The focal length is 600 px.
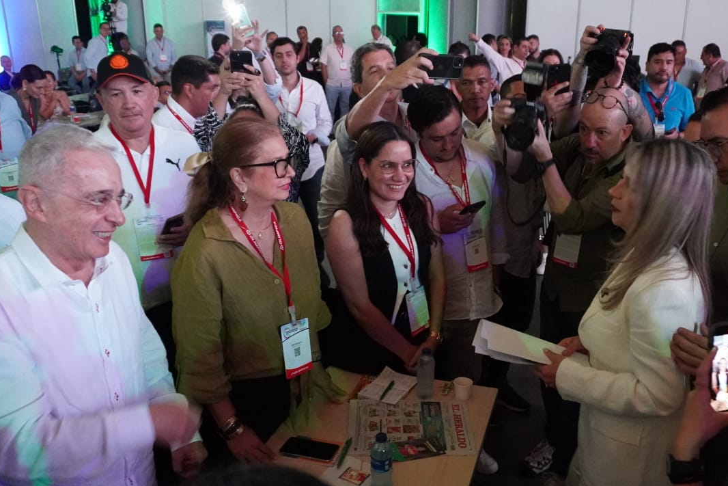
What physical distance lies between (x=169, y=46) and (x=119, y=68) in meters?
11.3

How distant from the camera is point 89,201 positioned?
61.4 inches

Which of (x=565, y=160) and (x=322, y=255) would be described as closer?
(x=565, y=160)

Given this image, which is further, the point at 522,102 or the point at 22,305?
the point at 522,102

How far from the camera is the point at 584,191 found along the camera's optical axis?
263 cm

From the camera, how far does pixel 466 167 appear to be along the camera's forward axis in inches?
116

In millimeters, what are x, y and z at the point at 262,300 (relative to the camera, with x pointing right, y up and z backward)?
(-343, -197, -2060)

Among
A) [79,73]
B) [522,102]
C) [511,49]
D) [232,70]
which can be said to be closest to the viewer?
[522,102]

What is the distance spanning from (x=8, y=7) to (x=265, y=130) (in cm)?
1567

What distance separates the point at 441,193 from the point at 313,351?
1.06 metres

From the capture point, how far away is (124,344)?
1666 millimetres

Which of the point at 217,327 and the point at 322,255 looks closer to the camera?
the point at 217,327

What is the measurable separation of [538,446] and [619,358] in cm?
155

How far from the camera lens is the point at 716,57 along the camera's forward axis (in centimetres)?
801

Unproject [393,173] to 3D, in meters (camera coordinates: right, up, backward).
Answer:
(0.12, 0.28, -2.45)

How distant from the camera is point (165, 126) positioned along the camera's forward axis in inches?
132

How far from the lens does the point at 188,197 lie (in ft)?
7.31

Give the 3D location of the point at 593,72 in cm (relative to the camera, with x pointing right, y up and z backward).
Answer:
(114, 85, -291)

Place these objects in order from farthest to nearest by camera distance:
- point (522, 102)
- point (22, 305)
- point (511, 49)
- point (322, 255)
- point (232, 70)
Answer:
point (511, 49) > point (322, 255) > point (232, 70) > point (522, 102) > point (22, 305)

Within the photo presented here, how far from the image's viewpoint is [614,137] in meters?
2.45

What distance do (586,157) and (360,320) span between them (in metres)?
1.24

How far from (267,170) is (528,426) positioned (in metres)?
2.22

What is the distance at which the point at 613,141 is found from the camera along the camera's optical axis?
246 centimetres
